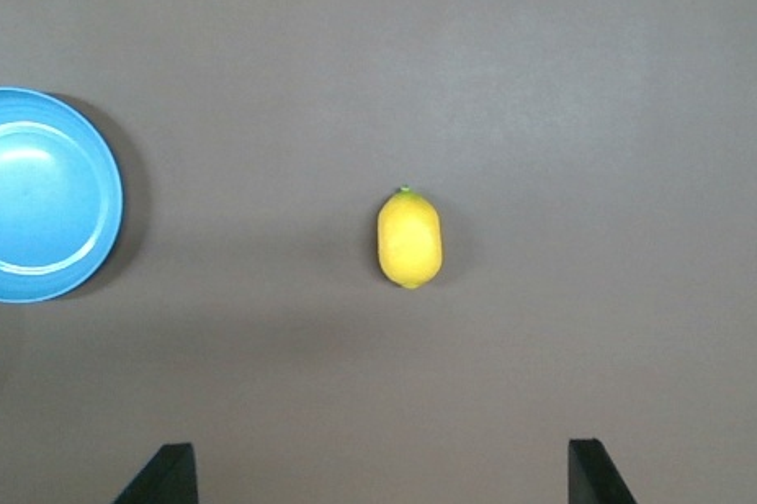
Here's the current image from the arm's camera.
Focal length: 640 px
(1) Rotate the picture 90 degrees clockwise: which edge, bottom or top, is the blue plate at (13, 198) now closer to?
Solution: Top.
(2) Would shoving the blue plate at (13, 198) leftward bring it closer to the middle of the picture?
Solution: No.
